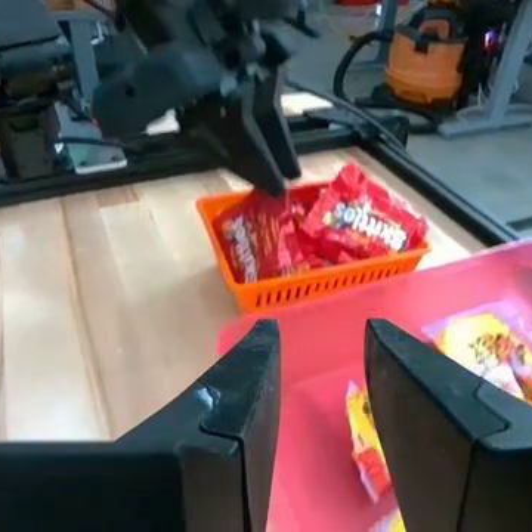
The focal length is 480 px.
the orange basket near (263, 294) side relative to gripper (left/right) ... left
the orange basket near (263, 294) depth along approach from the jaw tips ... 19 cm
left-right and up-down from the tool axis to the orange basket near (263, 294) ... left 3 cm, down 7 cm
